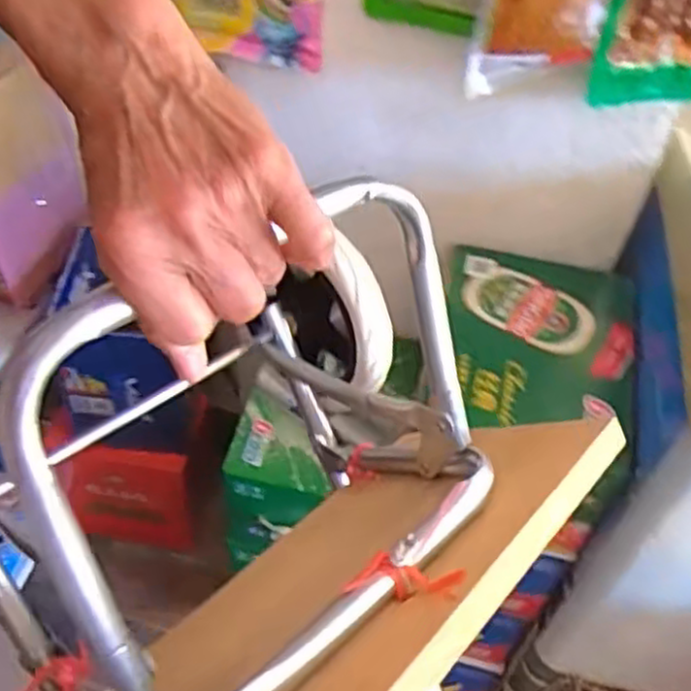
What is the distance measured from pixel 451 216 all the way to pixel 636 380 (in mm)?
287

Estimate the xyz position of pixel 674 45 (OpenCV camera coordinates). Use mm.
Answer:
(291, -265, 703)

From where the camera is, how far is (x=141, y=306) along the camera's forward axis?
10.68 inches

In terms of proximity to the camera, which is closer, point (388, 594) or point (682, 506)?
point (388, 594)

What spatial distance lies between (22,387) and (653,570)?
69.0 cm

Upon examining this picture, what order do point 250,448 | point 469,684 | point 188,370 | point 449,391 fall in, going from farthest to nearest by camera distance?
point 469,684 → point 250,448 → point 449,391 → point 188,370

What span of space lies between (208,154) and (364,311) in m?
0.233

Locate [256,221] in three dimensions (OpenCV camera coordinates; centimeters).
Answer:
(-3.2, -4.4, 27.5)

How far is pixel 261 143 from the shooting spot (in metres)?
0.267

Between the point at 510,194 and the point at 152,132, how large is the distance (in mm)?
670

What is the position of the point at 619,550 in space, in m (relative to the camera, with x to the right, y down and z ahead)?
(0.280, 0.210, 0.773)

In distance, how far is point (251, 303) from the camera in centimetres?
28.4

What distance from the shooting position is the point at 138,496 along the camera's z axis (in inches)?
50.70

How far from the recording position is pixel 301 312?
1.775 feet

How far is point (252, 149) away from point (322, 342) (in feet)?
0.965

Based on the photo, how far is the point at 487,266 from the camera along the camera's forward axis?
905mm

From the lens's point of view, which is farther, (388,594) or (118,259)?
(388,594)

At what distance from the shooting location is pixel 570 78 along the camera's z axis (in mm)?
746

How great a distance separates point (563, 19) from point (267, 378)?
0.546 meters

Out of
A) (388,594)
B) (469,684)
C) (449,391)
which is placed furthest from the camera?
(469,684)

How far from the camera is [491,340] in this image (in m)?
0.845

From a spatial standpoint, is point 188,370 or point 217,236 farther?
point 188,370

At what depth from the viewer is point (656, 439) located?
2.337ft
